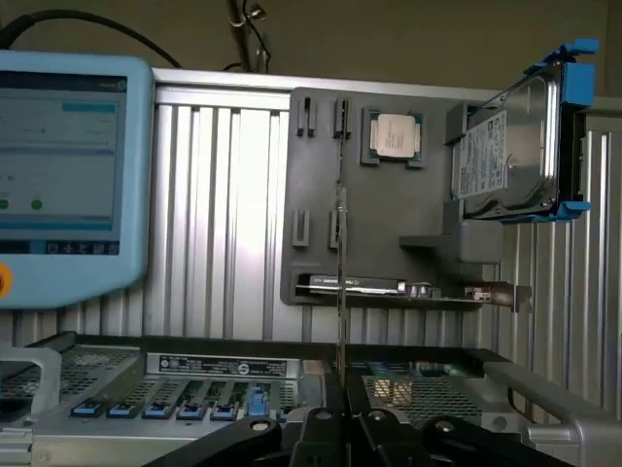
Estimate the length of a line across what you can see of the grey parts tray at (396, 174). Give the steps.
Real span ~ 16.6 cm
Edges: (286, 195), (447, 199)
Span in pixels = sqrt((447 - 286)**2 + (199 - 195)**2) = 161 px
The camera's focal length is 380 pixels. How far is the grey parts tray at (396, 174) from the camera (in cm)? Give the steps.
Depth = focal length * real span / span in pixels = 380 * 16.6 / 161 = 39.2 cm
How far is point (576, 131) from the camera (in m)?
0.247
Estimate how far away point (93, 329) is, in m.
0.367
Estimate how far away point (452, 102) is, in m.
0.396
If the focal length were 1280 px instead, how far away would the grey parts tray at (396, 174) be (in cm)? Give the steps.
Depth = focal length * real span / span in pixels = 1280 * 16.6 / 161 = 132.0 cm
